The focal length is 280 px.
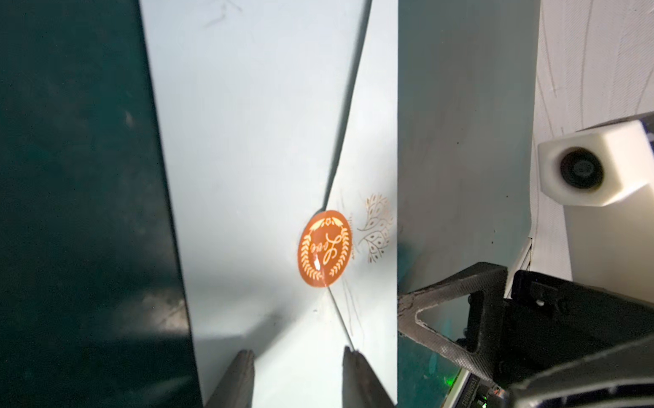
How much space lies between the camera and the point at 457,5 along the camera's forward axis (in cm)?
18.5

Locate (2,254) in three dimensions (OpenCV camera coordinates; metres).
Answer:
(-0.061, 0.009, 0.047)

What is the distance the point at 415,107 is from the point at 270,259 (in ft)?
0.37

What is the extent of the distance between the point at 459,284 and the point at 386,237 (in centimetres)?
6.2

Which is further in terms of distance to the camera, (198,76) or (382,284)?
(382,284)

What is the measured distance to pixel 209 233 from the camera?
0.253 feet

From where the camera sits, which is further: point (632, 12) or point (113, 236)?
point (632, 12)

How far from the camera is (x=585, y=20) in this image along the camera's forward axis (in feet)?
1.22

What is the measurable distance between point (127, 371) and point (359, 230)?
0.10 meters

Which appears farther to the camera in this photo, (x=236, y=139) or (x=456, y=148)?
(x=456, y=148)

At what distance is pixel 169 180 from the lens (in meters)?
0.07

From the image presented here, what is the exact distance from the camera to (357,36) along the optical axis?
0.381ft

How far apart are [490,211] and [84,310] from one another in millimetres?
314

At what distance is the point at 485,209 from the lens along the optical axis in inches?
10.94

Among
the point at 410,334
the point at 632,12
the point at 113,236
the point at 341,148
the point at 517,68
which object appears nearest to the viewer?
the point at 113,236

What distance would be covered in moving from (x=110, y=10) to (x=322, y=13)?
0.07 meters

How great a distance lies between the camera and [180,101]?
0.07 meters

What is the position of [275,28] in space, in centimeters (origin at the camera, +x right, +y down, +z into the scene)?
(-1.6, -5.1, 8.7)

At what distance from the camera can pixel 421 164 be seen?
0.561ft

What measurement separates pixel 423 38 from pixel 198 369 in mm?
175

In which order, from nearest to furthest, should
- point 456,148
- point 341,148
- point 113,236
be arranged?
point 113,236, point 341,148, point 456,148

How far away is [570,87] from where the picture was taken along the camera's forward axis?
39.8 cm

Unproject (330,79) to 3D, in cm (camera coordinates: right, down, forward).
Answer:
(0.1, -4.4, 10.7)
